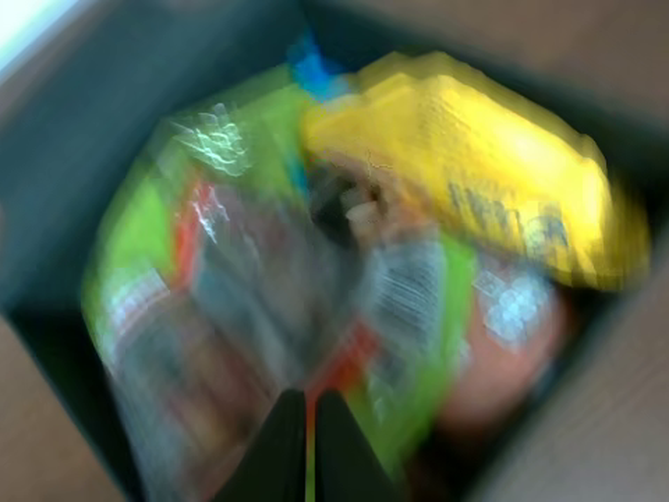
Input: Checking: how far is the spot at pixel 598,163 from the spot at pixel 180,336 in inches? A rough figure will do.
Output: approx 6 inches
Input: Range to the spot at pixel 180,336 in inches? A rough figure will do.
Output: About 6 inches from the camera.
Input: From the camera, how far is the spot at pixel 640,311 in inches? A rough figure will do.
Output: Somewhere near 7 inches.
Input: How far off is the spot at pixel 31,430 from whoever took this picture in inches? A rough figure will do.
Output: Estimated at 9 inches.
